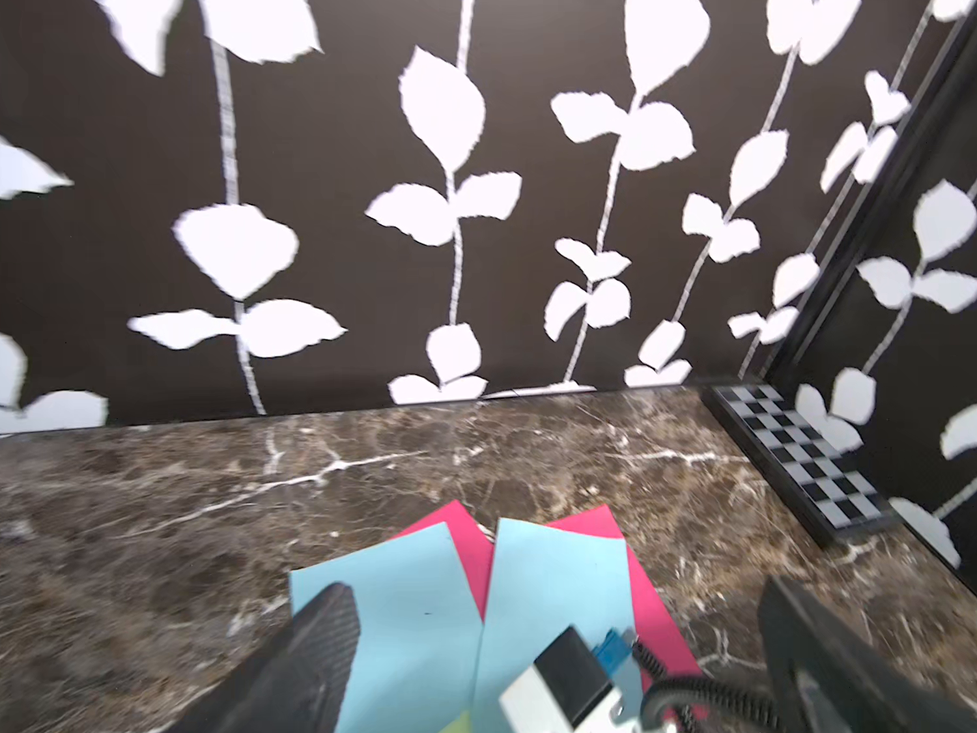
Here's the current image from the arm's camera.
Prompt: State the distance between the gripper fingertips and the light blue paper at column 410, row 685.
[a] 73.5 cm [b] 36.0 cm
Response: [b]

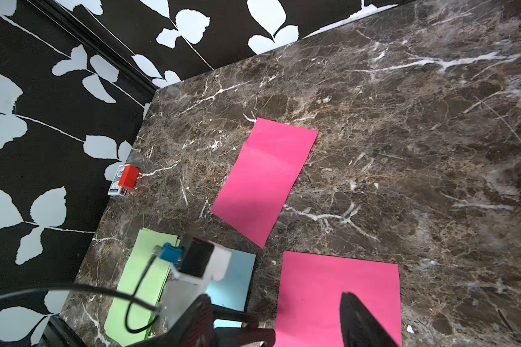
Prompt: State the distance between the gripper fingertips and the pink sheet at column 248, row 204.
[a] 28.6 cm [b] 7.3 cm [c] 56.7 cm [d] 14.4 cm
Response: [a]

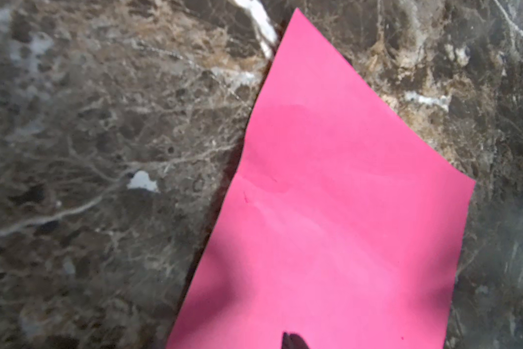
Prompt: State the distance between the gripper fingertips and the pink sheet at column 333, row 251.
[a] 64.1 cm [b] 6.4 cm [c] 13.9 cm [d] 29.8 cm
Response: [b]

